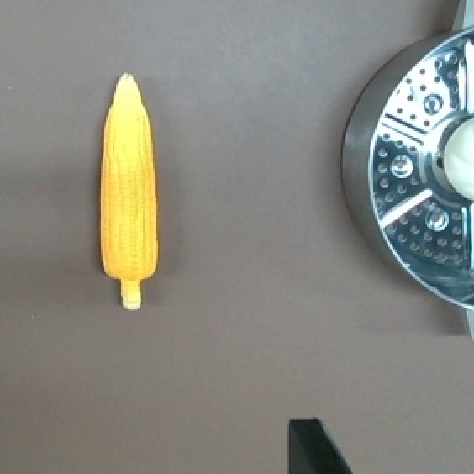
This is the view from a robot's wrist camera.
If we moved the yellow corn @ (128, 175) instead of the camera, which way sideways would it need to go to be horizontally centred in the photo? right
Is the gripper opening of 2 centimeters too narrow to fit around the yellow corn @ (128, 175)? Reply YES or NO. YES
